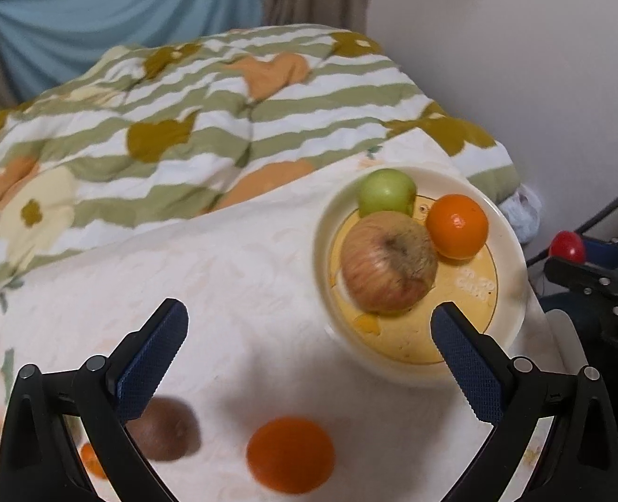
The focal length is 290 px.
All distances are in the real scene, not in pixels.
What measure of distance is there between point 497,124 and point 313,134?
1.747ft

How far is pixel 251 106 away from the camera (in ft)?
2.036

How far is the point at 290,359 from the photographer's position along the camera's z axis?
210mm

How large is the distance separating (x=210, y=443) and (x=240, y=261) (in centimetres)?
15.6

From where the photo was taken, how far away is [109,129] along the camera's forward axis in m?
0.527

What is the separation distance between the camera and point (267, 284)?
23.7 centimetres

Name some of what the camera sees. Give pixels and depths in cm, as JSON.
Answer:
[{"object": "white cloth", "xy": [238, 270], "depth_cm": 24.0}]

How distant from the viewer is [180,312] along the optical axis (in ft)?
0.334

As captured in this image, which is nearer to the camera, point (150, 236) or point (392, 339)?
point (392, 339)

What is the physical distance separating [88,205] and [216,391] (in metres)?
0.518

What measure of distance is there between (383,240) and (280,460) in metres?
0.153

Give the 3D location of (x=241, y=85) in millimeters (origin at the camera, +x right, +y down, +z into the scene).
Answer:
(-162, -384, 586)

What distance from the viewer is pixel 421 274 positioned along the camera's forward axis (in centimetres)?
17.7

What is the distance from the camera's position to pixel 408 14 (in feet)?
2.348

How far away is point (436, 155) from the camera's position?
0.298m

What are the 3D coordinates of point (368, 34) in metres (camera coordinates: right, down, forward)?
(0.262, -0.927, 0.978)

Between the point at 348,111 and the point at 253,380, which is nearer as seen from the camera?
the point at 253,380

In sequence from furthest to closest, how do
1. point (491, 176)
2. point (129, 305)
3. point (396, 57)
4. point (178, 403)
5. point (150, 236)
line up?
point (396, 57) > point (491, 176) > point (150, 236) > point (129, 305) > point (178, 403)
